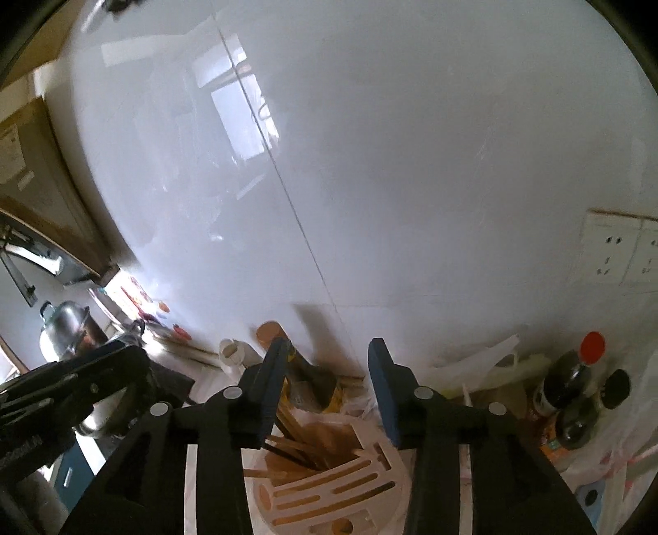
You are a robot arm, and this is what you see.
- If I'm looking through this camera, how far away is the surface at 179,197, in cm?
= 23.8
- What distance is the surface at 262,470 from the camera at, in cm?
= 18.8
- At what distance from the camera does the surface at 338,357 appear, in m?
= 0.368
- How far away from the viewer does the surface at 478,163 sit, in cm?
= 13.6
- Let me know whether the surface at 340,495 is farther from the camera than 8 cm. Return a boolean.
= true
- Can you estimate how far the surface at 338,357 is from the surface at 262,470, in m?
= 0.209
